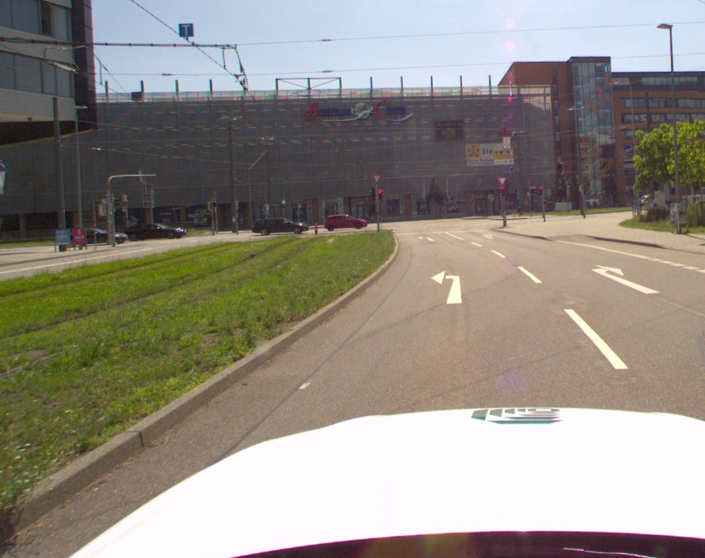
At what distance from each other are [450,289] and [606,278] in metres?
3.24

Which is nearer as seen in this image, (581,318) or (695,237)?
(581,318)

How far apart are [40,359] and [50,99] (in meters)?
37.8

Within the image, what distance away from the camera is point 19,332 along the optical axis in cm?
951

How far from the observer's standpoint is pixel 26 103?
38.9 metres

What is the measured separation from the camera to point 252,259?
2128 cm

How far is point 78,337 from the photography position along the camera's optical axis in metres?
8.40

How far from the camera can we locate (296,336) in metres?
7.07

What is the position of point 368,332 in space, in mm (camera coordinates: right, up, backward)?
(269, -661, -7284)

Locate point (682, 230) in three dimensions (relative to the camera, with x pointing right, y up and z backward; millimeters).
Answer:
(13707, 1796, -19940)

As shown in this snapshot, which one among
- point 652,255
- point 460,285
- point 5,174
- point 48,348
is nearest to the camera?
point 48,348

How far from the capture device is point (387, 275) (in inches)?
526

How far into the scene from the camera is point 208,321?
8.78 metres

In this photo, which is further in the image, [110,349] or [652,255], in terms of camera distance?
[652,255]

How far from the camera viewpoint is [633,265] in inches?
471

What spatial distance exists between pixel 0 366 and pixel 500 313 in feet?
18.4

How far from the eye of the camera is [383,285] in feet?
38.4

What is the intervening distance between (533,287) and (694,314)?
3.78 metres

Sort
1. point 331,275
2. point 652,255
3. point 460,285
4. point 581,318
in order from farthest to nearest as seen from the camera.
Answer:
point 652,255
point 331,275
point 460,285
point 581,318

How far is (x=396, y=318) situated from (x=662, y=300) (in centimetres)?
409

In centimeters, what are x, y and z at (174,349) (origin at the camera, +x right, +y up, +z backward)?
(-182, -72, -694)

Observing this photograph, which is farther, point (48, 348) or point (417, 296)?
point (417, 296)

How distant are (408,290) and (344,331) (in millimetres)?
3417
